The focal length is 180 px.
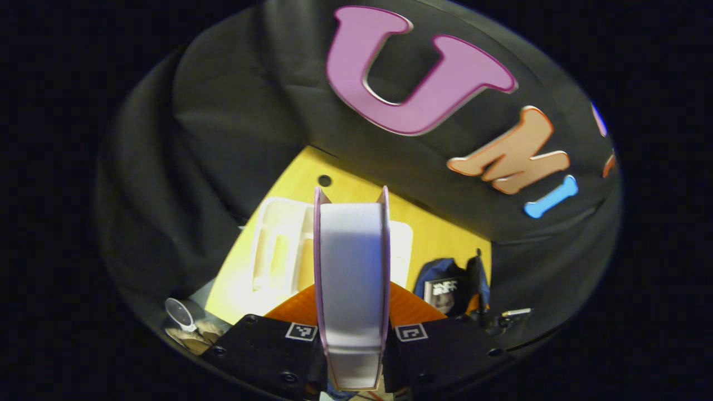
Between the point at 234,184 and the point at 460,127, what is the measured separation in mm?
832

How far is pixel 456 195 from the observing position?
53.7cm

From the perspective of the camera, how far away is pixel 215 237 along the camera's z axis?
0.614 metres

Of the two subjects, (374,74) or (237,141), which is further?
(237,141)

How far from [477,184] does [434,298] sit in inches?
16.82

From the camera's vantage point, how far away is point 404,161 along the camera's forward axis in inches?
19.22

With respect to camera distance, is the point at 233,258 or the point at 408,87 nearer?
the point at 408,87

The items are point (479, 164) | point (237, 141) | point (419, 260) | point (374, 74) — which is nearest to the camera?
point (374, 74)

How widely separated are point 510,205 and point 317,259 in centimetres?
69.9

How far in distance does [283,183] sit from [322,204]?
534 mm

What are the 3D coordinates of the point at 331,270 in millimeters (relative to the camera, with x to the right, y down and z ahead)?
(-15, 43, 92)

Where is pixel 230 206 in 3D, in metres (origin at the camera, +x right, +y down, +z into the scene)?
(-0.642, 0.022, 0.738)

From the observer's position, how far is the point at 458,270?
0.538 m

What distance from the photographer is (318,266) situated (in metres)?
0.093

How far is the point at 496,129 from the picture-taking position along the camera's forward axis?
26.0 cm

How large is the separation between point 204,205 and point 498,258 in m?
1.520

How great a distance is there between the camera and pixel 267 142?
549 millimetres

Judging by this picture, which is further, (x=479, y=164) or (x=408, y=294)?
(x=479, y=164)

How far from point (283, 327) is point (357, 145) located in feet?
1.670

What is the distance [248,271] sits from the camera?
391 millimetres

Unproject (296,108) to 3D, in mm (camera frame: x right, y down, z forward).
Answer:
(-173, -302, 418)

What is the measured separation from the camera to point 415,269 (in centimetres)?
60.4

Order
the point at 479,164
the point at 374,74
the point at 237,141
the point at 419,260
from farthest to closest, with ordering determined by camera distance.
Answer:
1. the point at 419,260
2. the point at 237,141
3. the point at 479,164
4. the point at 374,74
